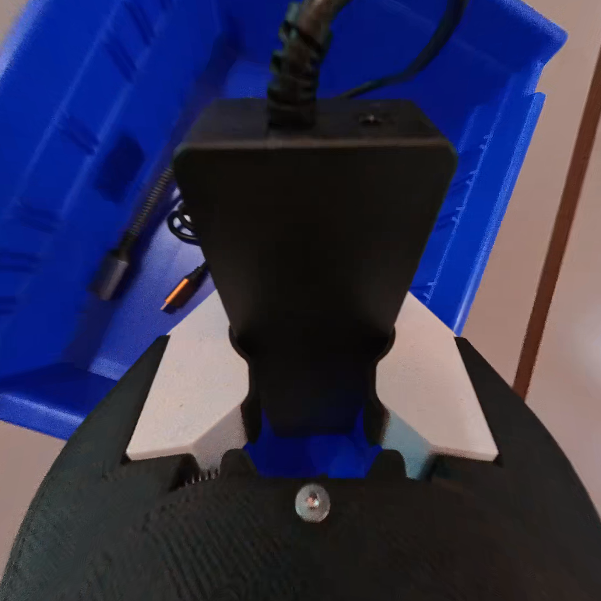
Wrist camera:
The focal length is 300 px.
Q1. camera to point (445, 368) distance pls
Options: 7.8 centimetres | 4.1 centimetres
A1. 7.8 centimetres

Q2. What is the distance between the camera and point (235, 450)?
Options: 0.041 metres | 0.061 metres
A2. 0.061 metres

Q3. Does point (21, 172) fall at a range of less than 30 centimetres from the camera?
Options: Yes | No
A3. Yes

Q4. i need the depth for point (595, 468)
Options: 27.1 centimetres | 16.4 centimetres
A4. 27.1 centimetres

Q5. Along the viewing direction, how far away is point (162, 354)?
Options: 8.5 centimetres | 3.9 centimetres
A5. 8.5 centimetres

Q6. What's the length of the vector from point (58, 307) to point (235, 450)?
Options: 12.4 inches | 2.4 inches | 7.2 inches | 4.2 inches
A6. 7.2 inches

